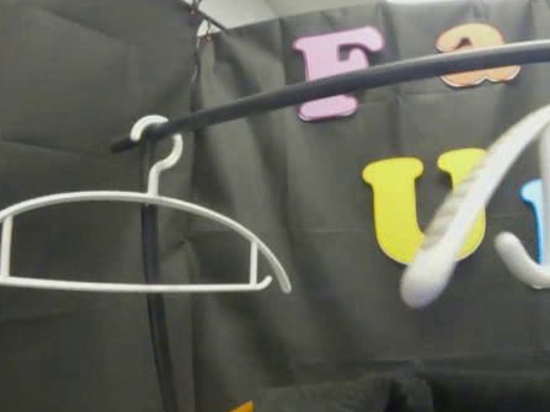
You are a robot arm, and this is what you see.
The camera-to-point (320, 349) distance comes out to 90.7cm.
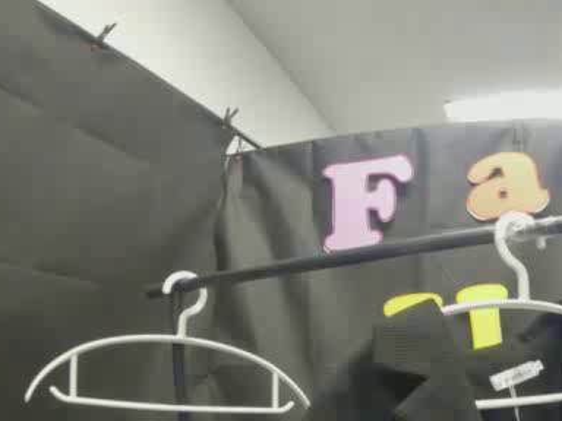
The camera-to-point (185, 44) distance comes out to 202.5cm.
